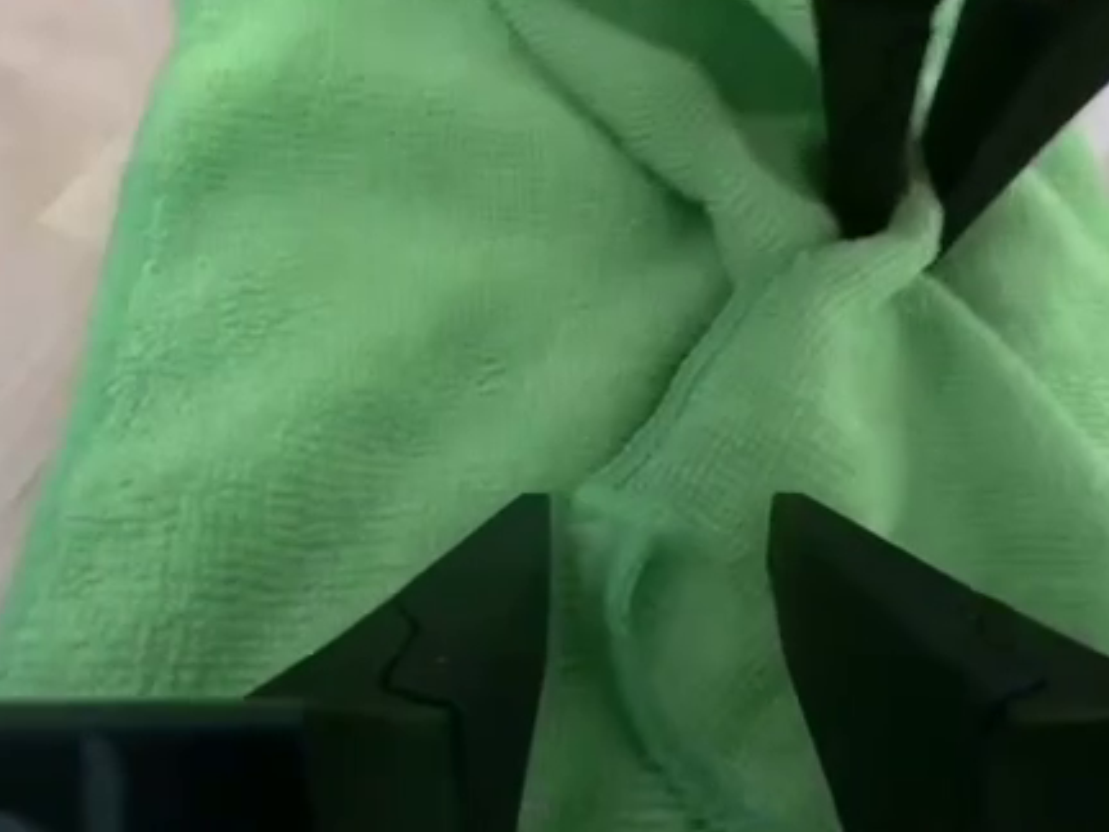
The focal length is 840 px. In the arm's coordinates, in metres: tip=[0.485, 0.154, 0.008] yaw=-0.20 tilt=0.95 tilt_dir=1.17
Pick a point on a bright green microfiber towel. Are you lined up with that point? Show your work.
Bright green microfiber towel: pixel (489, 283)
Where the gripper would land, going straight down: (658, 540)
Error right in the picture ≈ -0.025 m
Error up in the picture ≈ 0.043 m
Picture right, in the arm's axes = (cos(yaw), sin(yaw)) = (cos(-0.20), sin(-0.20)) = (0.980, -0.199)
Picture up, in the arm's axes = (-sin(yaw), cos(yaw)) = (0.199, 0.980)
Move = error right · picture right + error up · picture up = -0.025 · (0.980, -0.199) + 0.043 · (0.199, 0.980) = (-0.016, 0.047) m
Goal = tip + move = (0.485, 0.154) + (-0.016, 0.047) = (0.469, 0.201) m
Length of the move = √((-0.016)² + 0.047²) = 0.050 m
Lined up (within 0.02 m)? 0.050 ≥ 0.02, so no
